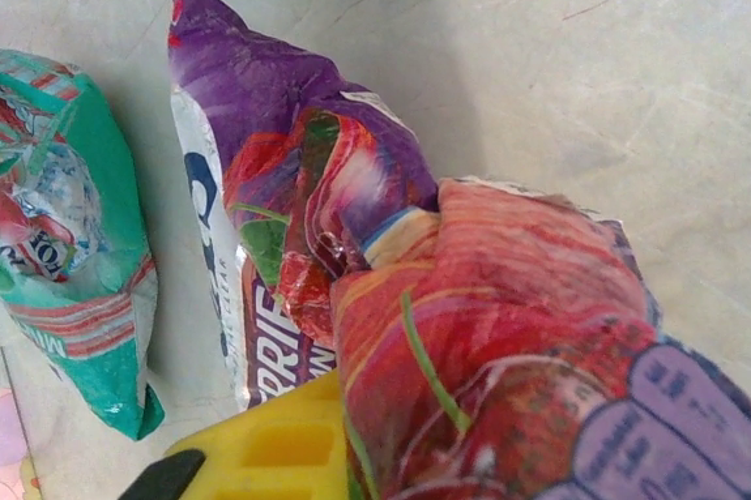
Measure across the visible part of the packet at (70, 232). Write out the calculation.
Physical size: about 13.3 cm
Endpoints: (62, 65), (78, 389)
Apparent size = sqrt((78 - 62)^2 + (389 - 65)^2) = 324 px
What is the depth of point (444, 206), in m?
0.078
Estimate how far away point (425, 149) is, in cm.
13.4
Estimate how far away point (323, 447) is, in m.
0.068
